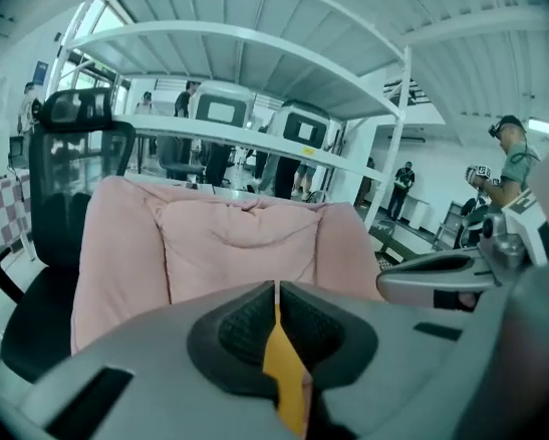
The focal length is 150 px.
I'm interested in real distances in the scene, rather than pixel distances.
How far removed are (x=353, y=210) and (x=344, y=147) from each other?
1.063m

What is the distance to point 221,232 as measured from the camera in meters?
0.265

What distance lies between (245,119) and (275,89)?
1.546 ft

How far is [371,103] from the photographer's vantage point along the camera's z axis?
636 mm

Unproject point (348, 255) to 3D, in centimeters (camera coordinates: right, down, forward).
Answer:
(19.2, 9.5, 36.9)

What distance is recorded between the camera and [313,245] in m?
0.383

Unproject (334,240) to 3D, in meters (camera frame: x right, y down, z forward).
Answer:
(0.159, 0.056, 0.388)

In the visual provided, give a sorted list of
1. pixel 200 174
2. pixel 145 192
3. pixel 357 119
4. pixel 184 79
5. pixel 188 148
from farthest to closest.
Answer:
pixel 188 148 → pixel 200 174 → pixel 357 119 → pixel 184 79 → pixel 145 192

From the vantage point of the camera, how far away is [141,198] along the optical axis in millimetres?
214

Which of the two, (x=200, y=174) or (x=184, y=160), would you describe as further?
(x=184, y=160)

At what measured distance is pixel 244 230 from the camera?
28.2cm

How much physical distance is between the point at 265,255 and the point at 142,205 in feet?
0.812

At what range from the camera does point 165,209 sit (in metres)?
0.240

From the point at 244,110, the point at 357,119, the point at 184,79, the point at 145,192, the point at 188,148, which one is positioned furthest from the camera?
the point at 188,148

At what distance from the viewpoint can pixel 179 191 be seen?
0.266 meters

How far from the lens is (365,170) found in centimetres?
72.6

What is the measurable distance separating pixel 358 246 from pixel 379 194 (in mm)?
666

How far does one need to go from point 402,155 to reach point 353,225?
16.239 feet

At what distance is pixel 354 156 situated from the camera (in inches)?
44.54

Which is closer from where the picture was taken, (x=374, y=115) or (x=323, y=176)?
(x=374, y=115)

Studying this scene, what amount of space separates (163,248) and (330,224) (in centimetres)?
39.0

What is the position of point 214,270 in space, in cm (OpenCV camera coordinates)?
(-10.8, 9.3, 26.0)
